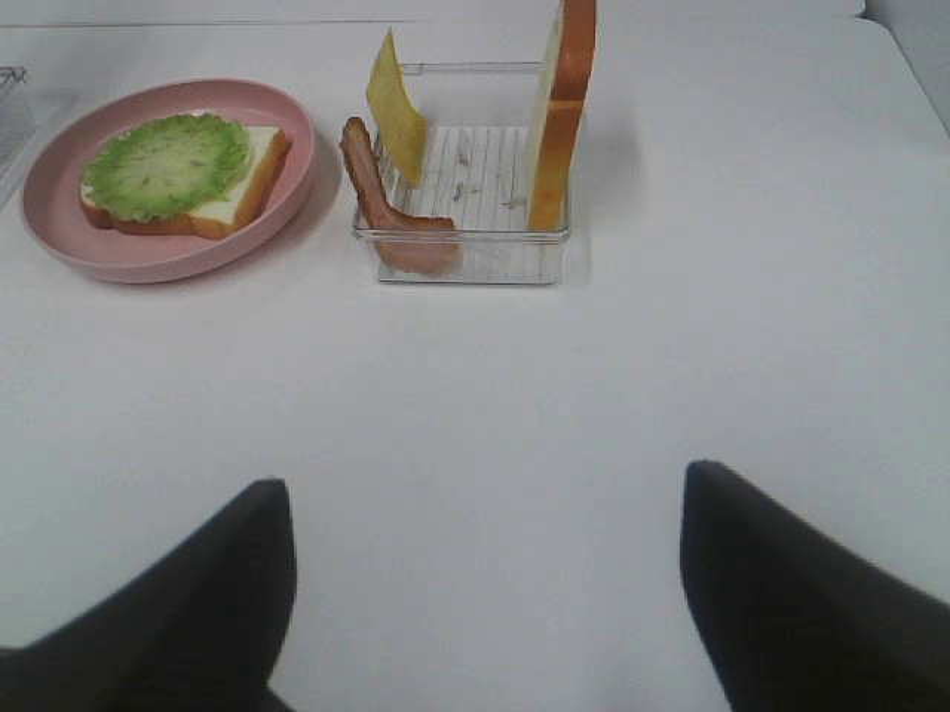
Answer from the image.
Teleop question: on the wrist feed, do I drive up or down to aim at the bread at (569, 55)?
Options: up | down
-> up
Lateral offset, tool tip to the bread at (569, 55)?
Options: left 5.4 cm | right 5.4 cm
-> right 5.4 cm
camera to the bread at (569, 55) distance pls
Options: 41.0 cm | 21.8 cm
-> 41.0 cm
